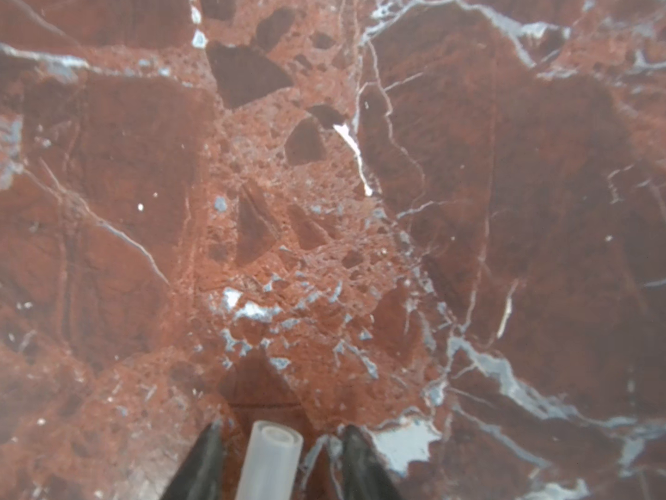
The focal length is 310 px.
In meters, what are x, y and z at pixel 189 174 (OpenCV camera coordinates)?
(-0.050, -0.024, 0.102)

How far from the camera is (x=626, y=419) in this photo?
122mm

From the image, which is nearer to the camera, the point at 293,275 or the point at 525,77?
the point at 293,275

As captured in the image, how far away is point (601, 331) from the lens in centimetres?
12.5

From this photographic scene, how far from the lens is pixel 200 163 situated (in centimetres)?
10.3

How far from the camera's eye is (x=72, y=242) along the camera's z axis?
3.54 inches

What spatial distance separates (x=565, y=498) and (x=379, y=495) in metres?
0.082

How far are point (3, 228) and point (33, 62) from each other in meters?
0.057

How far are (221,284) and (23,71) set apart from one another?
101 mm

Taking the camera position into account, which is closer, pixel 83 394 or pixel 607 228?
pixel 83 394

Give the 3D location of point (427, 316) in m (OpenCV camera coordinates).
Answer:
(0.031, 0.021, 0.112)

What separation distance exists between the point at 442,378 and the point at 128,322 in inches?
4.12

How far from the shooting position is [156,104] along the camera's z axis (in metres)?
0.103

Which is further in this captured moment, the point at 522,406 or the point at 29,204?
the point at 522,406

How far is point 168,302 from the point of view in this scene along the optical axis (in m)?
0.094

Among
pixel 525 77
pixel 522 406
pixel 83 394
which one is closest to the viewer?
pixel 83 394

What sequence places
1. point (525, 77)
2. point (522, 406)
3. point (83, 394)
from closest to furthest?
point (83, 394), point (522, 406), point (525, 77)

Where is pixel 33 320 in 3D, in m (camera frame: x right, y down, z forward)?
(-0.096, 0.021, 0.084)

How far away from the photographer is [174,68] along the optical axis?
106 millimetres

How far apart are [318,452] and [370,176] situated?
8.7cm

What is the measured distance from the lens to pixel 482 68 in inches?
5.19

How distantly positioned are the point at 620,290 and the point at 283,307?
119 mm

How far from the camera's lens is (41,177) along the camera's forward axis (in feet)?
0.297
